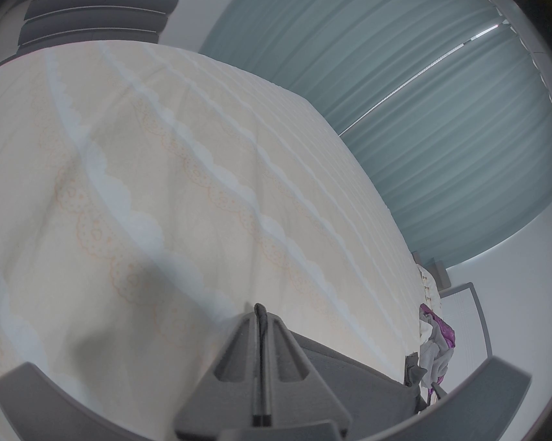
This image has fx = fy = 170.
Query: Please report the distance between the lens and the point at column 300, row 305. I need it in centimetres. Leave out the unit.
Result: 11.7
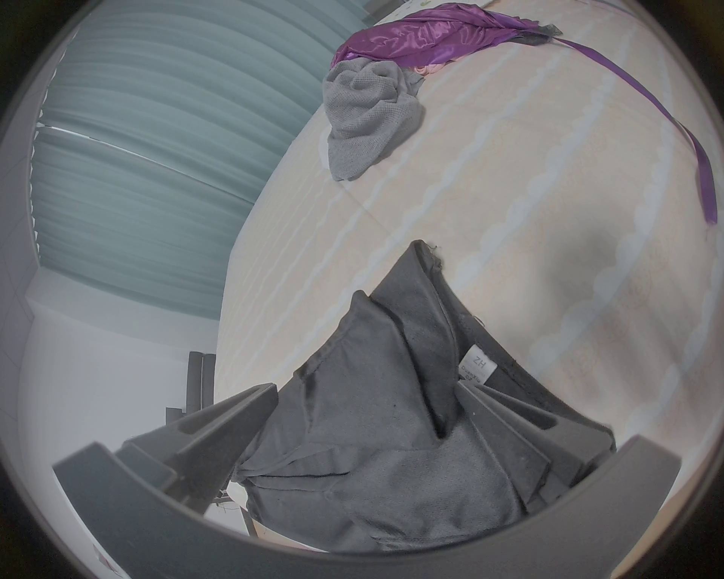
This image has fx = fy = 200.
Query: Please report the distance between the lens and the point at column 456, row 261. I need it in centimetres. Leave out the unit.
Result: 14.1
